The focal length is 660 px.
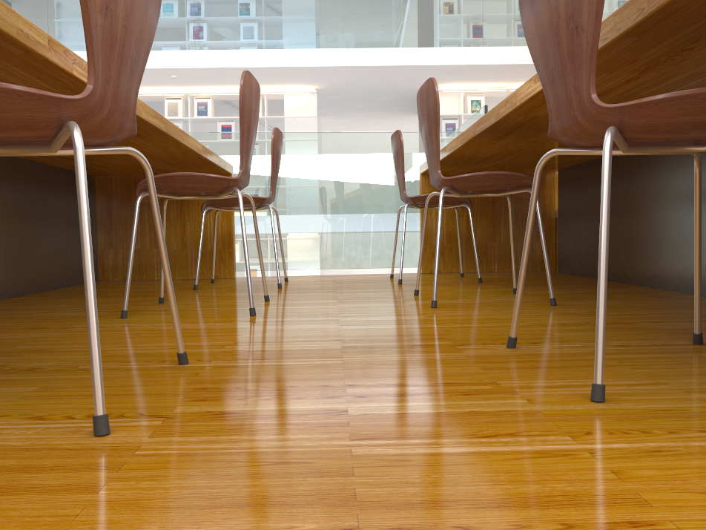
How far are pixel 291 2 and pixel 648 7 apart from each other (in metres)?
7.90

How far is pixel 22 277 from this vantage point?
2.63m

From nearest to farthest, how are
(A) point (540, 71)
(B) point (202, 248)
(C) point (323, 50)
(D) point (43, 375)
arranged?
(D) point (43, 375) < (A) point (540, 71) < (B) point (202, 248) < (C) point (323, 50)

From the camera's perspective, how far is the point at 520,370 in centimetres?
106

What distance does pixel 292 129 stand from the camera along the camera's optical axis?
9.44 m

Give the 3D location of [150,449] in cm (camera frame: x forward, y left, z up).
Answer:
(68, 21, -19)

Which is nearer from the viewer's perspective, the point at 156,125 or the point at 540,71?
the point at 540,71

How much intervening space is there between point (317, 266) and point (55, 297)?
150 centimetres

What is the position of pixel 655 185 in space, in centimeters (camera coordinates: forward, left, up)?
(251, -115, 30)

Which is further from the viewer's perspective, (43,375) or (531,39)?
(531,39)

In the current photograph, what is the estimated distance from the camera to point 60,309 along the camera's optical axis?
82.8 inches

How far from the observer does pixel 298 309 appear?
1975 millimetres

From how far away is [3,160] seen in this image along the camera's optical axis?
250 cm

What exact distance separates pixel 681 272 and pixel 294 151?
6.88ft

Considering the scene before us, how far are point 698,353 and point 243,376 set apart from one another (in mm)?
799

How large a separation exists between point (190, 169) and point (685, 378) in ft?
8.73

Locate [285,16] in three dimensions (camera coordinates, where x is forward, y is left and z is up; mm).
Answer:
(8290, 854, 3117)

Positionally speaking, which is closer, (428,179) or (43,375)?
(43,375)

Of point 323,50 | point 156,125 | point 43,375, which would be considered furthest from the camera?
point 323,50

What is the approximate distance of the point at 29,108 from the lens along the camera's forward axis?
77 cm

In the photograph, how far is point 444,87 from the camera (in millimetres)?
9516

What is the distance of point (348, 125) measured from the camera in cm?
1269

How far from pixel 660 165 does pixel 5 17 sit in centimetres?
221
